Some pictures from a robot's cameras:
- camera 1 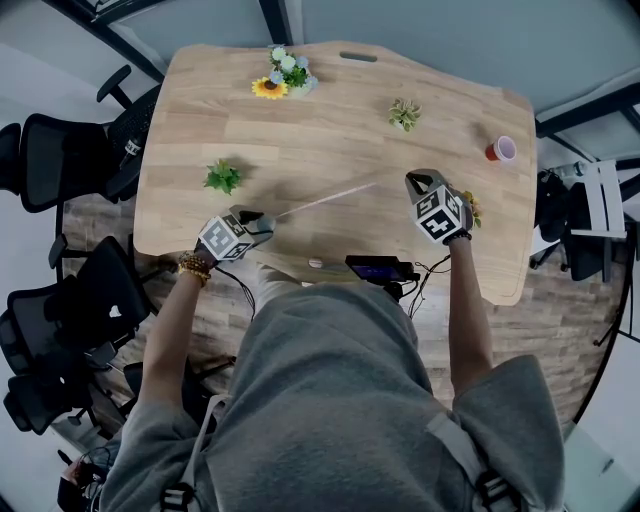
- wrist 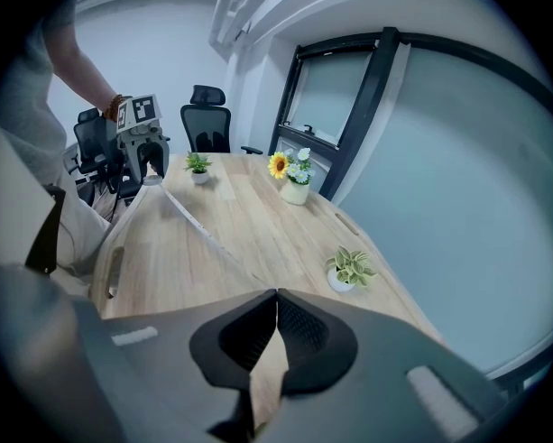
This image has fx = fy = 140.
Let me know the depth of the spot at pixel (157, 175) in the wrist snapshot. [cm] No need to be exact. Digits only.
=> 26
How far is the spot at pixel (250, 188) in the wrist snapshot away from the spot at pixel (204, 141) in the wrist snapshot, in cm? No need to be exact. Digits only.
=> 95
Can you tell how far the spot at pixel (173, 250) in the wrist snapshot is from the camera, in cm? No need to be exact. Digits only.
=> 24
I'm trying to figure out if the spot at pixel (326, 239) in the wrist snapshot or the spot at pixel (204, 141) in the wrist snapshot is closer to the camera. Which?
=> spot at pixel (326, 239) in the wrist snapshot
